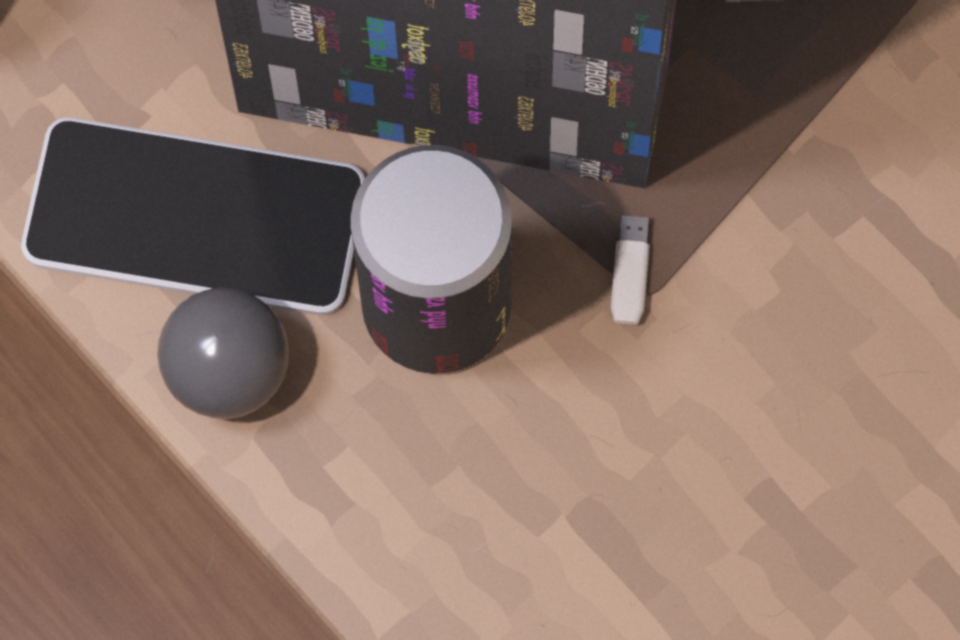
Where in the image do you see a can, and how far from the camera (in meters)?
[433, 258], 1.484 meters

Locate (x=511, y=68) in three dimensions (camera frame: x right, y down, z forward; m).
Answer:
(0.013, -0.104, 1.507)

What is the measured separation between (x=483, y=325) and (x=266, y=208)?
12.6cm

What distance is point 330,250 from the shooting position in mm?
1605

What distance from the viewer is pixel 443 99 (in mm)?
1559

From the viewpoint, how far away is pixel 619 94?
59.46 inches

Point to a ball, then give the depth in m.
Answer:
(223, 353), 1.542 m

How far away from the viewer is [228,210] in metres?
1.61

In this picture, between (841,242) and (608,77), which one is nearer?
(608,77)

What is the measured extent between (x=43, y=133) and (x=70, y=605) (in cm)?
90.7

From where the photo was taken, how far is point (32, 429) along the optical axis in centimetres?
252.5

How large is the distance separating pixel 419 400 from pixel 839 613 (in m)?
0.20

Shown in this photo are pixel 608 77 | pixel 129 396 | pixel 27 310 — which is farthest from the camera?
pixel 27 310

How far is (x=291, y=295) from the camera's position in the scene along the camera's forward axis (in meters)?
1.60

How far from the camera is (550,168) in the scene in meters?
1.62

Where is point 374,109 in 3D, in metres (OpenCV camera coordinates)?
(-0.046, -0.092, 1.589)

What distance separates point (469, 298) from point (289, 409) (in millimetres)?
132

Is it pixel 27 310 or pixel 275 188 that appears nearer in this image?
pixel 275 188

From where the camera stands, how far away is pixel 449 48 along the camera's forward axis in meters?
1.50
